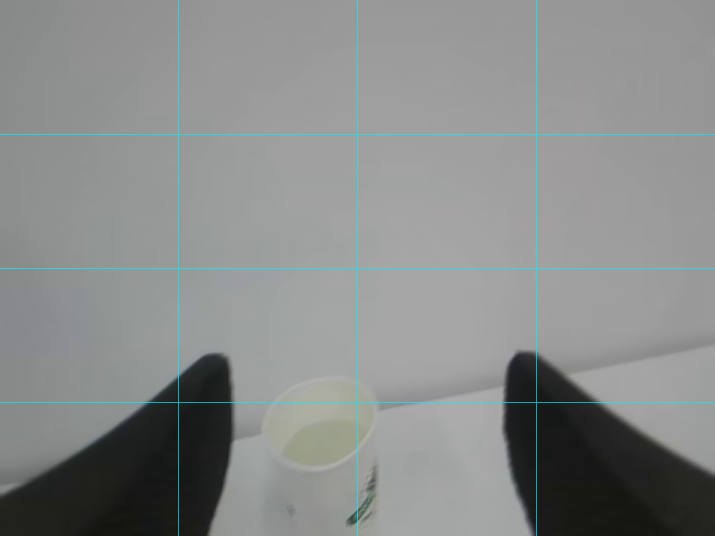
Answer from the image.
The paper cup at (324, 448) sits 31 cm from the gripper's fingertips.
